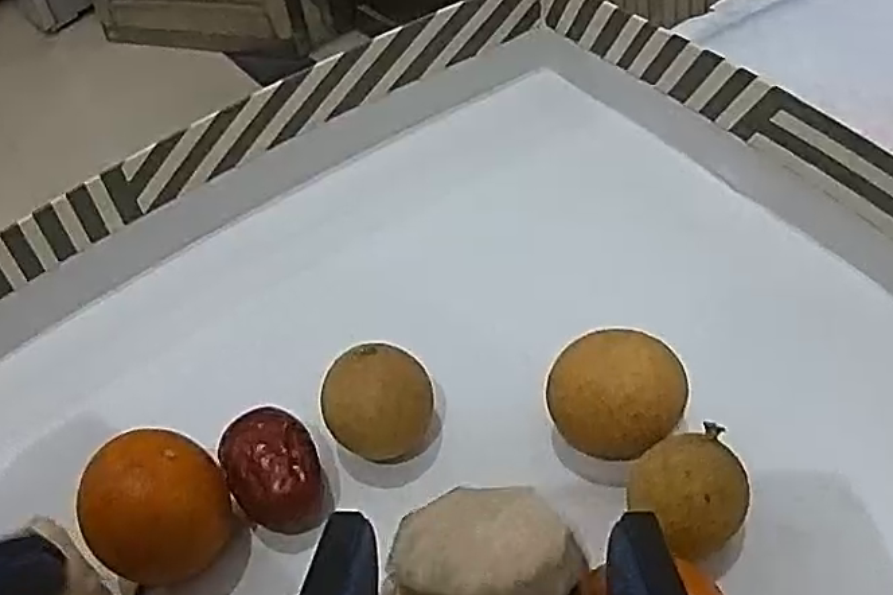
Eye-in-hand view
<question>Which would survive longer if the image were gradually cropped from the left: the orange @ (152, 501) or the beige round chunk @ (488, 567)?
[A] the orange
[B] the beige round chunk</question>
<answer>B</answer>
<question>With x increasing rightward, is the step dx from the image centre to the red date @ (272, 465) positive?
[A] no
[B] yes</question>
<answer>A</answer>
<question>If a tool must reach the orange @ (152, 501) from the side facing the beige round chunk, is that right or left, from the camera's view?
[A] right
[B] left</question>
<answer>A</answer>
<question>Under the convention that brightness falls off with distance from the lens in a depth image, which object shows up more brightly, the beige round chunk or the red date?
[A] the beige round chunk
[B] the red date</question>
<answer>A</answer>
